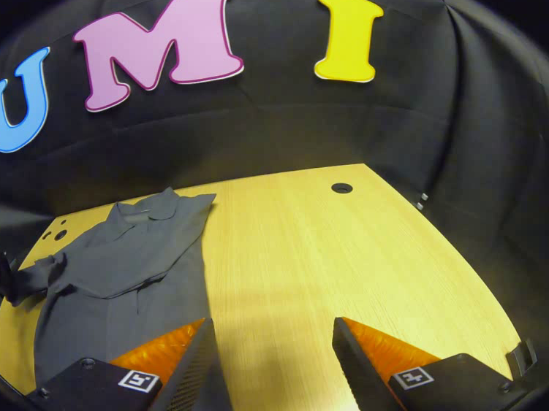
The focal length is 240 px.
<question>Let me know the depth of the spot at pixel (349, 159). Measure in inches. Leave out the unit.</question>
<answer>25.5</answer>
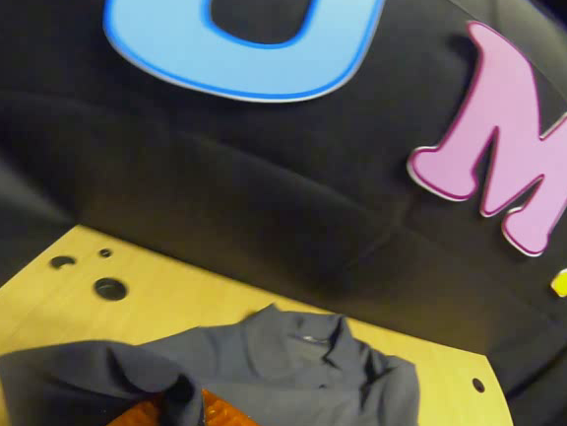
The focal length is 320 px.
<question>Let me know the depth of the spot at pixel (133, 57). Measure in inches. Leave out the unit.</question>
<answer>11.1</answer>
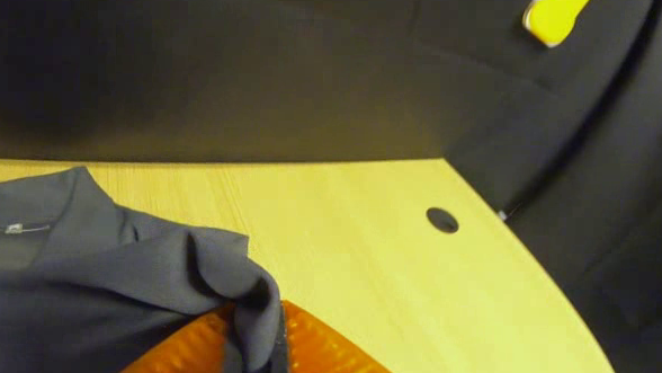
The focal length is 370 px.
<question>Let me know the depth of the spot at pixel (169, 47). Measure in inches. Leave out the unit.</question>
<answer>8.2</answer>
